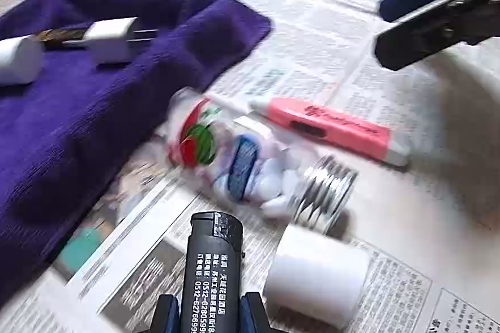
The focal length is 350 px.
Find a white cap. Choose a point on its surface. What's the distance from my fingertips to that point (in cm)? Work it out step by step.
Where the fingertips would meet: at (207, 307), depth: about 13.1 cm
White cap: at (315, 276), depth: about 10.6 cm
Ahead = object depth - fingertip depth = 10.6 - 13.1 = -2.5 cm
Right of the fingertips: about 3.4 cm
Down from the fingertips: about -1.6 cm
Distance = sqrt(ahead^2 + right^2 + down^2) = sqrt((-2.5)^2 + 3.4^2 + (-1.6)^2) = 4.5 cm
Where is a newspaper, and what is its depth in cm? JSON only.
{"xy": [498, 297], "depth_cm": 11.5}
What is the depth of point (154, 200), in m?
0.157
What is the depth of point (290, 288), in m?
0.109
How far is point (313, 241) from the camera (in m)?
0.111
